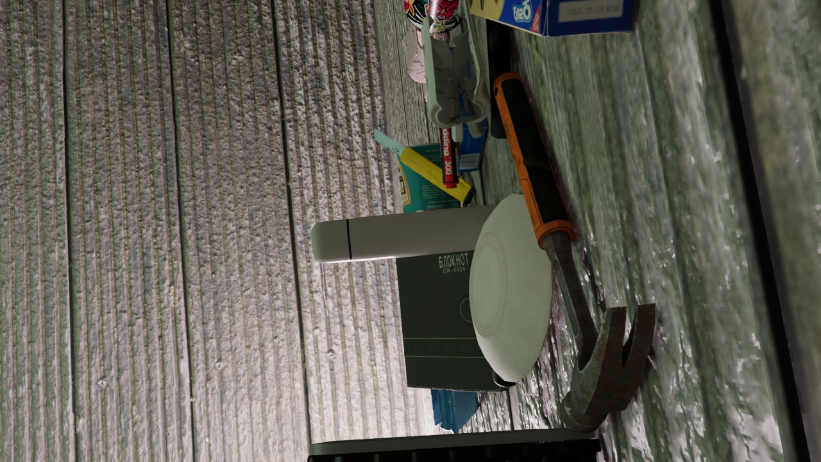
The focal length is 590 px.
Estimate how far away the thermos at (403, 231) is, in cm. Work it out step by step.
Edges: (312, 244), (482, 227)
Physical size parallel to the image plane ≈ 20.3 cm
Size in pixels = sqrt((482 - 312)^2 + (244 - 227)^2) = 171 px
Depth = focal length * physical size / size in pixels = 590 * 20.3 / 171 = 70.0 cm
